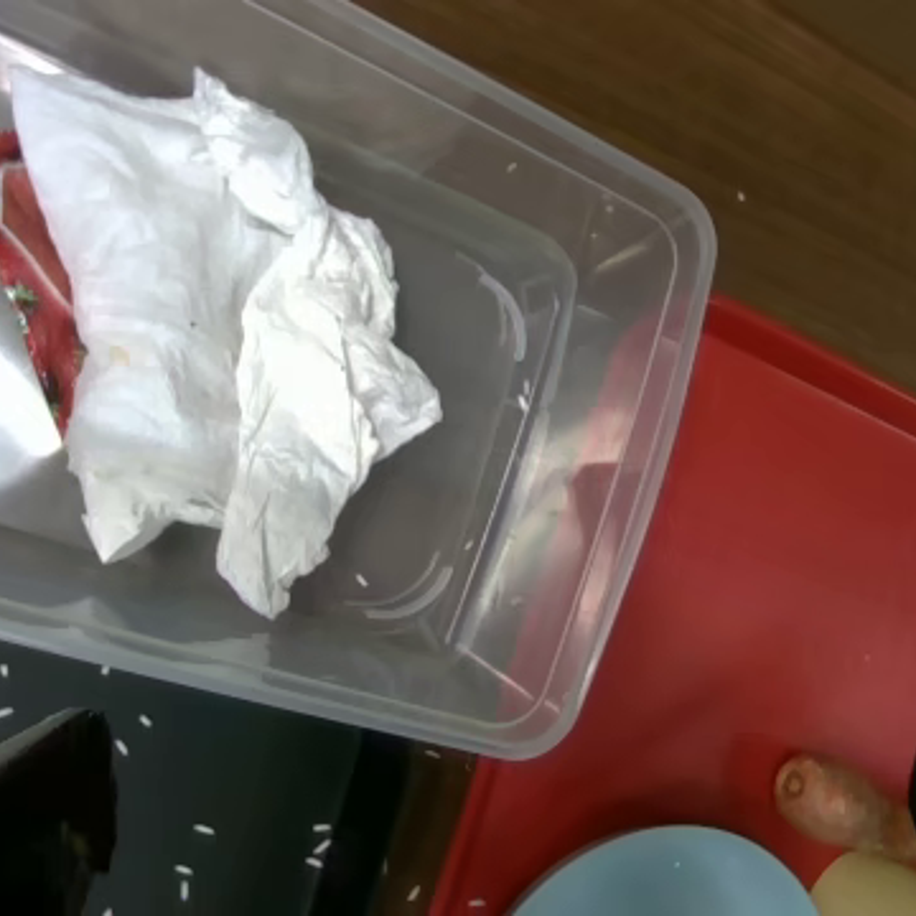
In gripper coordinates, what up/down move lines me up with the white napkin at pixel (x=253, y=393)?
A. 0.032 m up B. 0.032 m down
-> B
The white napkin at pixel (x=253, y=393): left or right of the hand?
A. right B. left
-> B
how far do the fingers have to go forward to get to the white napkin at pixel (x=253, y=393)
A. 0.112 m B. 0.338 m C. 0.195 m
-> C
